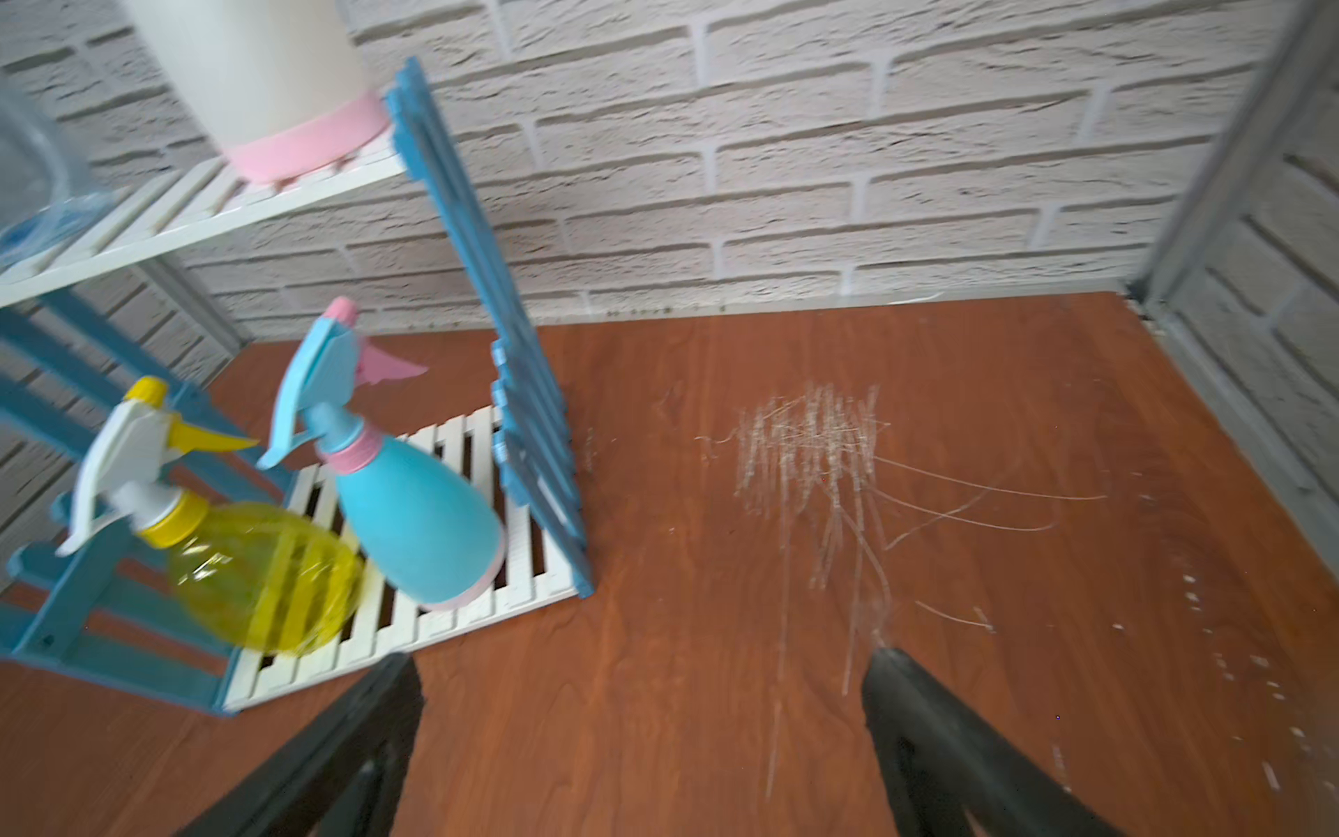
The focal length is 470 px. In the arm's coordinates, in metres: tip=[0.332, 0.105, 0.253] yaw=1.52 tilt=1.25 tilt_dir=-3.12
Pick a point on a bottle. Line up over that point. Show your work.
Bottle: pixel (425, 524)
Where the gripper would land: (739, 829)
Gap right in the picture ≈ -0.184 m
Gap up in the picture ≈ 0.140 m
Picture right, in the arm's axes = (cos(yaw), sin(yaw)) = (cos(1.52), sin(1.52)) = (0.051, 0.999)
Picture up, in the arm's axes = (-sin(yaw), cos(yaw)) = (-0.999, 0.051)
Move = gap right * picture right + gap up * picture up = -0.184 * (0.051, 0.999) + 0.140 * (-0.999, 0.051) = (-0.149, -0.177) m
Goal = tip + move = (0.332, 0.105) + (-0.149, -0.177) = (0.183, -0.072) m
Distance to move = sqrt((-0.149)^2 + (-0.177)^2) = 0.231 m
Lined up before moving (within 0.02 m)? 0.231 >= 0.02, so no
